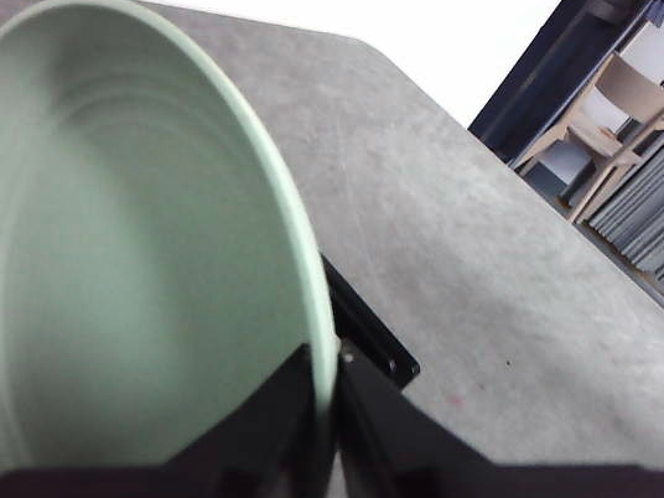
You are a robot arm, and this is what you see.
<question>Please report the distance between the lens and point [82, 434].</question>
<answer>Estimated at 18.3 centimetres.</answer>
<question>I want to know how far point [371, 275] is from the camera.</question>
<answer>Approximately 47.0 centimetres.</answer>
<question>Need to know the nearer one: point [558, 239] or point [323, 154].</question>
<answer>That's point [323, 154].</answer>
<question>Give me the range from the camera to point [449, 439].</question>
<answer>That's 8.7 centimetres.</answer>
